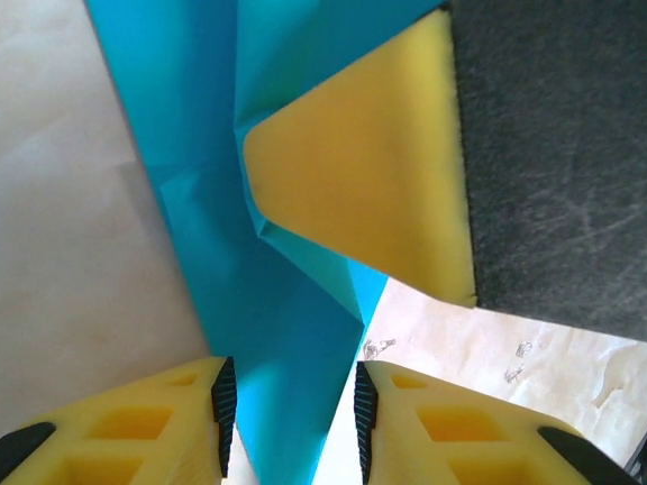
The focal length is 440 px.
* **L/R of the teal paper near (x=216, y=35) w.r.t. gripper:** left
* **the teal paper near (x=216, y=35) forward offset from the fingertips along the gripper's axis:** 1 in
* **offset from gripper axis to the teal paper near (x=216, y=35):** left by 1 in and up by 3 in
